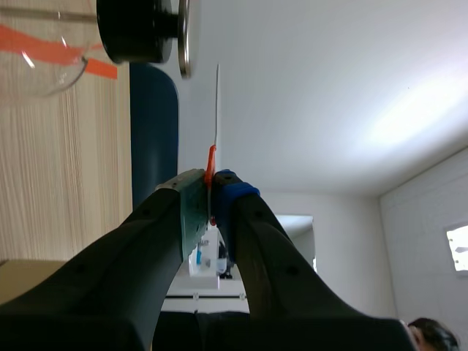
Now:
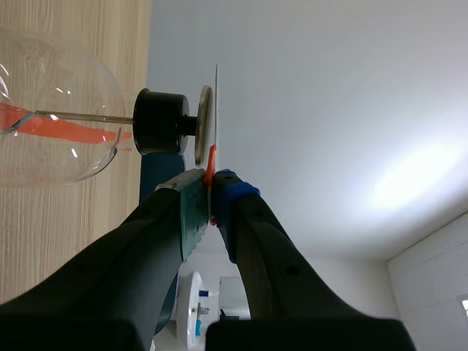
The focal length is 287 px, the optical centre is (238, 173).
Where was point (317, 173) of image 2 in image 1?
[317, 109]
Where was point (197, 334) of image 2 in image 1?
[198, 263]
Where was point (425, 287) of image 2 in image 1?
[413, 220]
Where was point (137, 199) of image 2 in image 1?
[128, 131]
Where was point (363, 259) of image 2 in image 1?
[357, 195]
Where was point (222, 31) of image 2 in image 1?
out of view
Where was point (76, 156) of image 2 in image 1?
[33, 67]
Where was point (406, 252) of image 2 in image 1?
[399, 188]
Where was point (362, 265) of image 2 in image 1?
[355, 201]
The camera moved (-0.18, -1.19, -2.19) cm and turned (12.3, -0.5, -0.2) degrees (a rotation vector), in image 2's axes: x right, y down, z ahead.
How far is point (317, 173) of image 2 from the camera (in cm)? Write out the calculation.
Same point in image 1: (317, 109)
Lens distortion: small
With the camera's turn undone = (317, 109) rotated by (-12.3, 0.5, 0.2) degrees = (318, 172)
Shift in x = 318 - 317 = 1 px, too small to triangulate
Depth ≈ 169.5 cm
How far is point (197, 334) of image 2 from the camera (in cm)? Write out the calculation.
Same point in image 1: (198, 263)
Lens distortion: small
With the camera's turn undone = (198, 263) rotated by (-12.3, 0.5, 0.2) degrees = (196, 336)
Shift in y = 336 - 334 = 2 px, too small to triangulate
Depth ≈ 237.2 cm
